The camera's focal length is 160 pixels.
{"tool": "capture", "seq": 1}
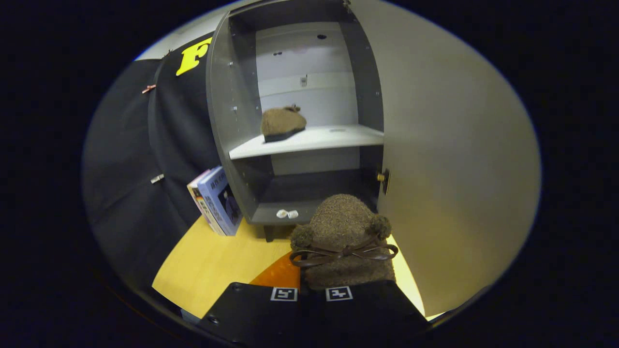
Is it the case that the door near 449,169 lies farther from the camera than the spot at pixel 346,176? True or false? false
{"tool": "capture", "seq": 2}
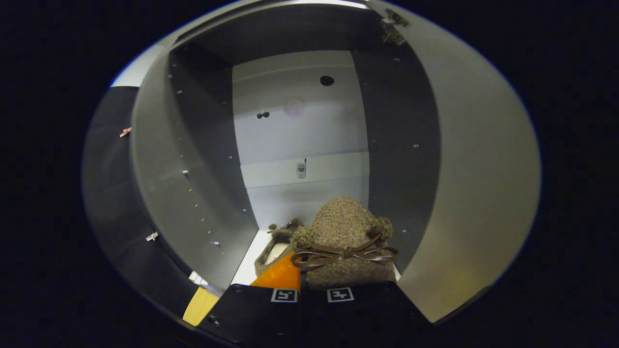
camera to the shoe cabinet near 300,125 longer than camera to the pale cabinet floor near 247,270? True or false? true
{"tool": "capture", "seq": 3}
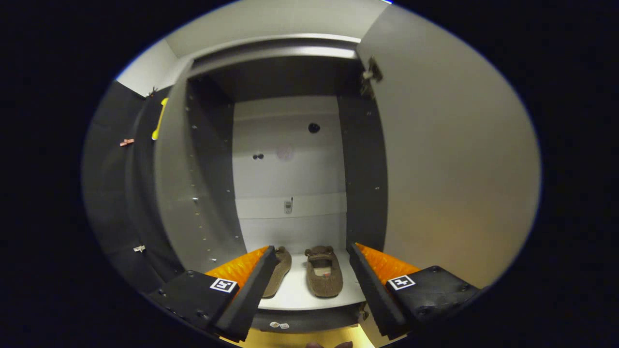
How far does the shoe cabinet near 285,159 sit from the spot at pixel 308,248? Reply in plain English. 320 millimetres
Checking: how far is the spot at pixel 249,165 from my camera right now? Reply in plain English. Approximately 436 millimetres.
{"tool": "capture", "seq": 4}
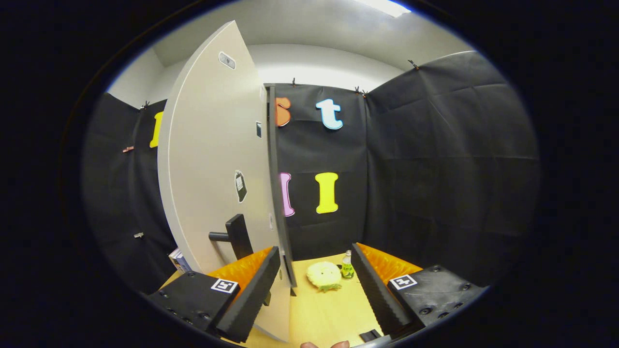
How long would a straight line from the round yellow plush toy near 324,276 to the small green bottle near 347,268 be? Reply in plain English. roughly 111 millimetres
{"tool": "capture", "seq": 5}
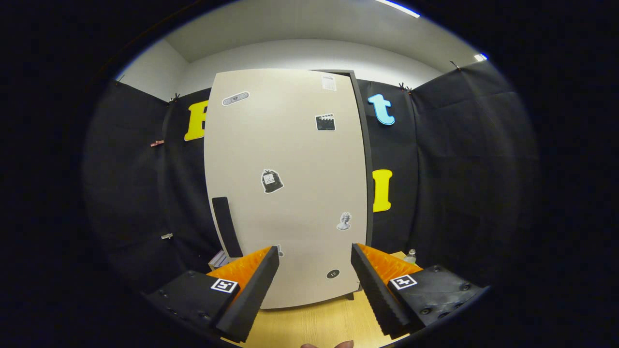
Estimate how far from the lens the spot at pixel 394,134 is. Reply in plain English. Around 858 millimetres.
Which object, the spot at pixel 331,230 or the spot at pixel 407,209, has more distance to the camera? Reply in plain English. the spot at pixel 407,209
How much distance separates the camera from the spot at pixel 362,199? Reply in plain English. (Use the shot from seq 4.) It's roughly 1037 millimetres from the lens.
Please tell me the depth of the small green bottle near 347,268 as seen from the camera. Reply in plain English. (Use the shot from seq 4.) Depth: 587 millimetres.
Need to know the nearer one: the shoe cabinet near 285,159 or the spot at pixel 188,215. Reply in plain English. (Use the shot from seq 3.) That's the spot at pixel 188,215.
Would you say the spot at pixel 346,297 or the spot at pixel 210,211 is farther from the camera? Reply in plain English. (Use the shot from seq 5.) The spot at pixel 210,211, by depth.
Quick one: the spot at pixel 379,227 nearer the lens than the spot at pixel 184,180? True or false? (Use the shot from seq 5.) false
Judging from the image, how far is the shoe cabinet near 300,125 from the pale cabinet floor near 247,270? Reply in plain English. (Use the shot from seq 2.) Best guess: 389 millimetres.
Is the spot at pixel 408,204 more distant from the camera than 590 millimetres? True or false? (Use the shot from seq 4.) true
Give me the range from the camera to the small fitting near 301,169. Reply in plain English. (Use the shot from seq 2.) Around 386 millimetres.
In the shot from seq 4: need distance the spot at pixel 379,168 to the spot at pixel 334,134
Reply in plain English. Roughly 378 millimetres in a straight line.
